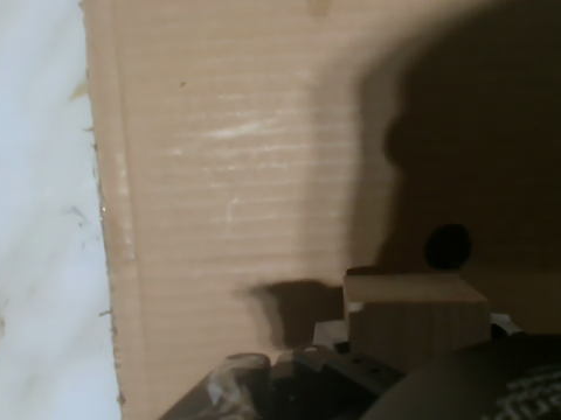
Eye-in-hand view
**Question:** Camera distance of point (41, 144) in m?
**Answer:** Maybe 0.251 m.

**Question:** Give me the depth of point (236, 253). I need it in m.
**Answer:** It's 0.246 m away.

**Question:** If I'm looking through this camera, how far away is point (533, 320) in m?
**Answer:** 0.242 m or so.

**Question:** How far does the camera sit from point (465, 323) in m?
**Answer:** Maybe 0.151 m.

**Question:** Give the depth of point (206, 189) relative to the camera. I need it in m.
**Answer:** Roughly 0.244 m.

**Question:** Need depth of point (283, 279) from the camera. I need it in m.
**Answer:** Point (283, 279) sits about 0.246 m away.

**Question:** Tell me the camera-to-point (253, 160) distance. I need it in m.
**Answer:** It's about 0.242 m away.

